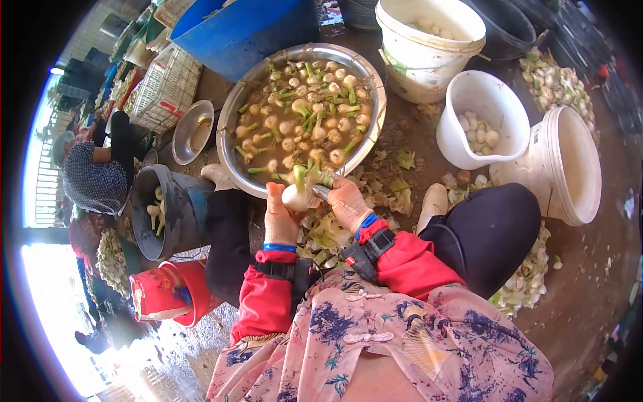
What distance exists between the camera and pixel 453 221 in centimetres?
32.5

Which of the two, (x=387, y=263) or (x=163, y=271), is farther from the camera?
(x=163, y=271)

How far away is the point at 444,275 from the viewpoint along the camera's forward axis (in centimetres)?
28.8

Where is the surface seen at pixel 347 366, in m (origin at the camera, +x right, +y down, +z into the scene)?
(0.007, 0.151, 0.155)

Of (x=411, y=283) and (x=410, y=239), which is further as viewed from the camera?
(x=410, y=239)

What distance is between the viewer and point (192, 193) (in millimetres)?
567

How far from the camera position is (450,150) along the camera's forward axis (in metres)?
0.557

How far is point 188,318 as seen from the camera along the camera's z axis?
0.568 metres

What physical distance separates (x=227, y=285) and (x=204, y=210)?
0.895 ft

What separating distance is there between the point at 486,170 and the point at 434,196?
0.278 meters

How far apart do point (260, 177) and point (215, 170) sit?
0.850 ft

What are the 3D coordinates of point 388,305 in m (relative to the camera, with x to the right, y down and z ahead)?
(0.068, 0.138, 0.264)

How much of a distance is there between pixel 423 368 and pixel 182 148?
1236 millimetres

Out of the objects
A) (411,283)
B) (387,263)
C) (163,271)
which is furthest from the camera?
(163,271)

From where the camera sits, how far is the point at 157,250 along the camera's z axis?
538 millimetres

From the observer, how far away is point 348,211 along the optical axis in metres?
0.367

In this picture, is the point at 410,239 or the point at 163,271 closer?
the point at 410,239

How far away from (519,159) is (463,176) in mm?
235

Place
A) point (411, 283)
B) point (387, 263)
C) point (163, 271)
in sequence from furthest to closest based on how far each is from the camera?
point (163, 271)
point (387, 263)
point (411, 283)

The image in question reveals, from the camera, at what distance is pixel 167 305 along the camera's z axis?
0.483m

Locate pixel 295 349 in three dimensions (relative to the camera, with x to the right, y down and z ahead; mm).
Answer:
(-51, 161, 189)

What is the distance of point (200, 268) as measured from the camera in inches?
25.59

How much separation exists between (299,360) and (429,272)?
22.6 centimetres
